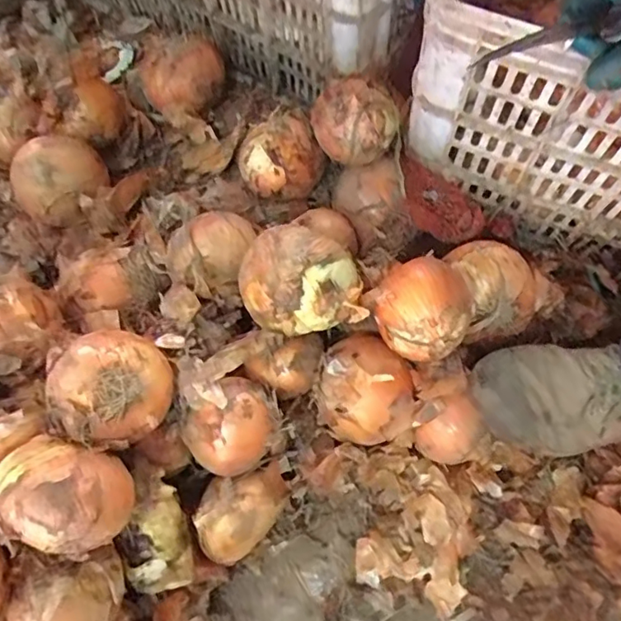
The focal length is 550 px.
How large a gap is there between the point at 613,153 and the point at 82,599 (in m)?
0.57

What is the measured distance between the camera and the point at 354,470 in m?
0.56

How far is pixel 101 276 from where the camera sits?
0.56 meters

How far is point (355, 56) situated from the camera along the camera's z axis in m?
0.61

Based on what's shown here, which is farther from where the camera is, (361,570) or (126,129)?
(126,129)

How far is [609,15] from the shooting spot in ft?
1.15

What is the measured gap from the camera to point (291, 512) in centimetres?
55.9

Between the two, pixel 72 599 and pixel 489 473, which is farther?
pixel 489 473

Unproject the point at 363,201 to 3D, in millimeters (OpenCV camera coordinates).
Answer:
(56, -113, 569)

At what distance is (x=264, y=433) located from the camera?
50.0 centimetres

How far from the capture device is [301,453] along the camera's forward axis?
53.7cm

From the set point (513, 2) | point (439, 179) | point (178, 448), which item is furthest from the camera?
point (513, 2)

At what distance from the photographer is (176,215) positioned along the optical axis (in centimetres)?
62.4

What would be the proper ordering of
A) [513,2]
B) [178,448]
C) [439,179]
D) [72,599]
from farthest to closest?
[513,2]
[439,179]
[178,448]
[72,599]

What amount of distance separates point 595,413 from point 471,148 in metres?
0.28

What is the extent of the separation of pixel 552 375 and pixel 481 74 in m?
0.27

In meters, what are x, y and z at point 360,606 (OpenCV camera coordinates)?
(0.049, 0.282, 0.525)

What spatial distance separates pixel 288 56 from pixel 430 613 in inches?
25.64

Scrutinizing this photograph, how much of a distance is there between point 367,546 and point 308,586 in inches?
2.75

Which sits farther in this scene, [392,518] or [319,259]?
[392,518]

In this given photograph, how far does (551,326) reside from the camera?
0.61 m

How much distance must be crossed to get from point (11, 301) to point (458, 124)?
1.423 feet

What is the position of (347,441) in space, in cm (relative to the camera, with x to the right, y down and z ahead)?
(3.6, 12.6, 52.9)
